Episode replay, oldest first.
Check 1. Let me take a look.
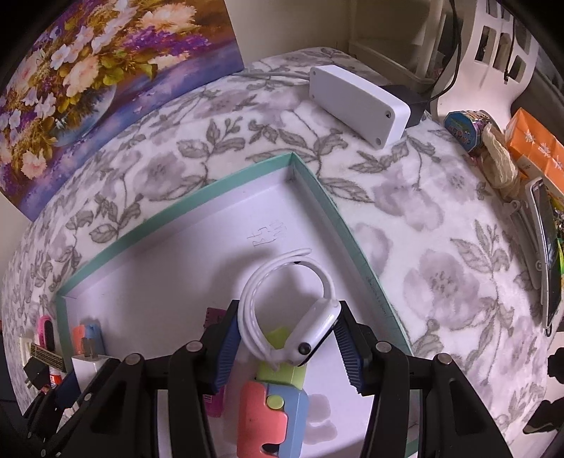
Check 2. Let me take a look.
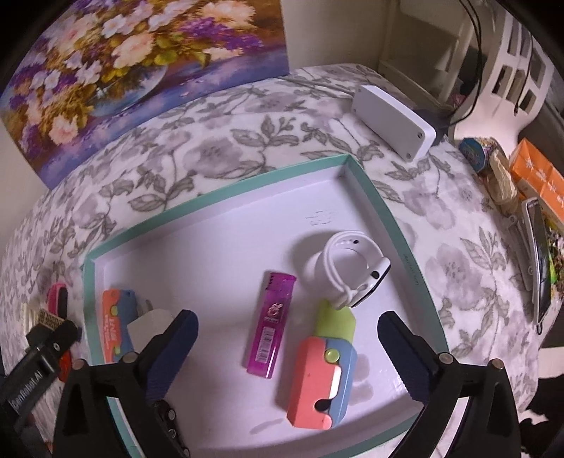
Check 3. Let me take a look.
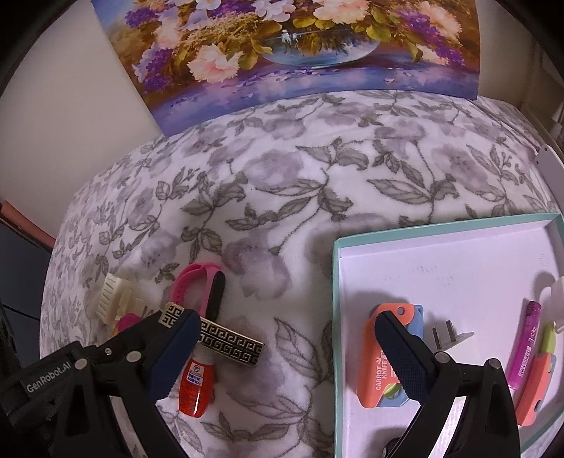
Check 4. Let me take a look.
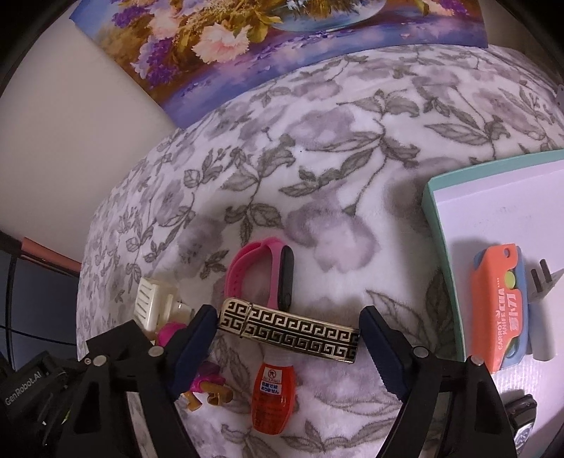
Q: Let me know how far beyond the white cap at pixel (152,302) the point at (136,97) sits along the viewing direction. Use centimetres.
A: About 12.5 centimeters
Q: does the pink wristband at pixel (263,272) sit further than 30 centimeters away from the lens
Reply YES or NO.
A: NO
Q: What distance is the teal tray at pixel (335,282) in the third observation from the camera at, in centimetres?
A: About 13.4 centimeters
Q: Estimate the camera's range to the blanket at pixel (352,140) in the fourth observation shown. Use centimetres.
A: About 15.9 centimeters
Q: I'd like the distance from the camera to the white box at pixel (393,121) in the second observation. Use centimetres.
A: About 19.6 centimeters
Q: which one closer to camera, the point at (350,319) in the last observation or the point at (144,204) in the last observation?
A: The point at (350,319) in the last observation
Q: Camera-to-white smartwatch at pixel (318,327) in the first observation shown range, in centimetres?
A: About 9.3 centimeters
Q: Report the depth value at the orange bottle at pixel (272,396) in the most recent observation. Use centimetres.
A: About 11.1 centimeters
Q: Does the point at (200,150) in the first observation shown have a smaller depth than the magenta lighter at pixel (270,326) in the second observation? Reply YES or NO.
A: NO
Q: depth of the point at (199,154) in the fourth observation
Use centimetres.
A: About 25.7 centimeters
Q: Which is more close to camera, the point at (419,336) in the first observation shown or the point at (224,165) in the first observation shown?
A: The point at (419,336) in the first observation shown
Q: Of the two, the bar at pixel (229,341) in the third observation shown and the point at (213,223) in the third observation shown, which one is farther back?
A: The point at (213,223) in the third observation shown
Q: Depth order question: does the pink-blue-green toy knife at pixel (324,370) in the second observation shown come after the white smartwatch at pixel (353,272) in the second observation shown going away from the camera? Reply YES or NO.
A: NO
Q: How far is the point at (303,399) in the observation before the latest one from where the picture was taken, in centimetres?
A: About 13.1 centimeters
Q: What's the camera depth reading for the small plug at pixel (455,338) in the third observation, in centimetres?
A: About 11.0 centimeters
